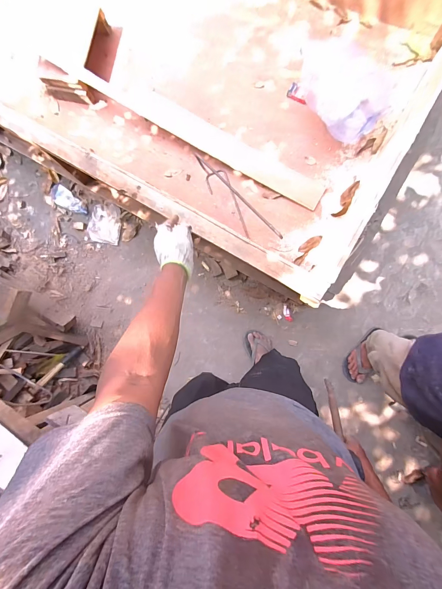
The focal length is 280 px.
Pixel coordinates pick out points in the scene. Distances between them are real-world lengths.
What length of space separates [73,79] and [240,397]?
159.0 cm

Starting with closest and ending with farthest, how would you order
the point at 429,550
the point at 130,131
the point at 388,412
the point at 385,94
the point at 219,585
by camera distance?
the point at 219,585 → the point at 429,550 → the point at 385,94 → the point at 388,412 → the point at 130,131

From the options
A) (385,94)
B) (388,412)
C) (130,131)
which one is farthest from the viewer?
(130,131)

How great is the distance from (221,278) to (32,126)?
918 mm

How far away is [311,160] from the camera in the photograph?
1.25 meters

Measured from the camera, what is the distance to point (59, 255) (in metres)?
1.45

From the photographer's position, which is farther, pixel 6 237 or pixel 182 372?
pixel 6 237

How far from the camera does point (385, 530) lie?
0.21 m

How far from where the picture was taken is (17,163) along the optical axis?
1510 mm

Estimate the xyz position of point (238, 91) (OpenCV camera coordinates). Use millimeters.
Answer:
(79, -946, 1287)

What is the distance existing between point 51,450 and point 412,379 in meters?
0.63

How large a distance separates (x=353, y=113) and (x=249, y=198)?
0.52m

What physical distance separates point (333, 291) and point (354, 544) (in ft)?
3.92

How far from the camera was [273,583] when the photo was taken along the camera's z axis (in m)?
0.16

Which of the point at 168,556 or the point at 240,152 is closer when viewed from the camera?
the point at 168,556

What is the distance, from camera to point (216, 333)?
1345 mm

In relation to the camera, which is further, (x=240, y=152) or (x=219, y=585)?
(x=240, y=152)

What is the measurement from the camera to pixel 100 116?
4.546 feet

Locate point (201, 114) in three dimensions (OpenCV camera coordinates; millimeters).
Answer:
(-93, -856, 1312)

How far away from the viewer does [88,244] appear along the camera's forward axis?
1457mm

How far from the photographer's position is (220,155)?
1297 millimetres

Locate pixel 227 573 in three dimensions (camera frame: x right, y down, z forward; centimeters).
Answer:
(0.4, 16.3, 16.1)

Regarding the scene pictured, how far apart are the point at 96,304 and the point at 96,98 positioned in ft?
3.34
